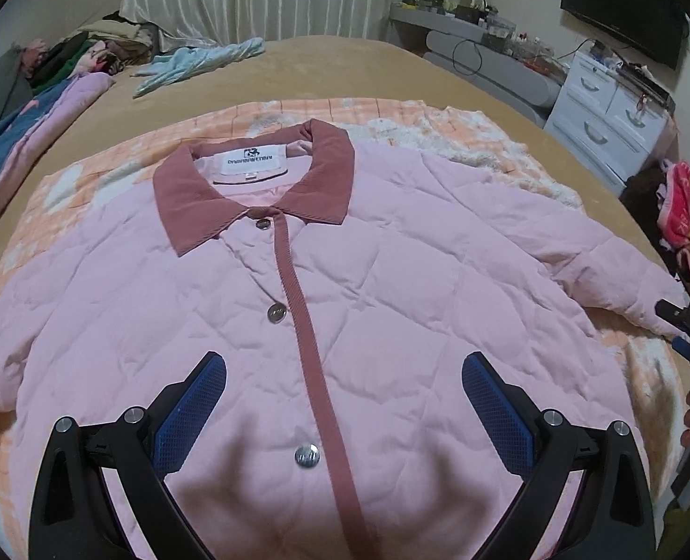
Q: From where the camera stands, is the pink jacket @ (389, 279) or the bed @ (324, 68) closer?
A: Pretty sure it's the pink jacket.
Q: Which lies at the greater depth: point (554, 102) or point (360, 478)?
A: The farther one is point (554, 102).
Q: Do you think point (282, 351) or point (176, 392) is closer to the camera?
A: Point (176, 392) is the nearer one.
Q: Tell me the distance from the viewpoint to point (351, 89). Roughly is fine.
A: It's roughly 54cm from the lens.
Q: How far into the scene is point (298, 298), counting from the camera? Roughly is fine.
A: The depth is 21cm.
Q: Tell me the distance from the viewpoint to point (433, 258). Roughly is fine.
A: I'd say 24cm.
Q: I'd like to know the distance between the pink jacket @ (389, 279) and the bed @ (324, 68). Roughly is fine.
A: roughly 74cm
